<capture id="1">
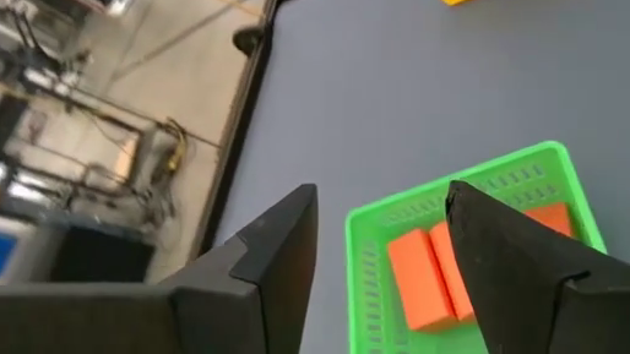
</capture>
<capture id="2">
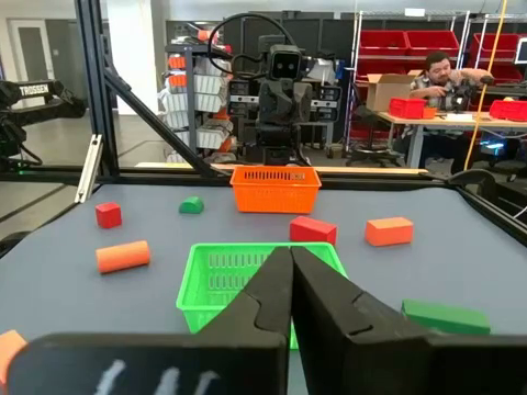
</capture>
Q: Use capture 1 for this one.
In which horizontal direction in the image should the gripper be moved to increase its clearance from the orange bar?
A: Left
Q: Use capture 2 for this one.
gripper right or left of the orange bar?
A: Right
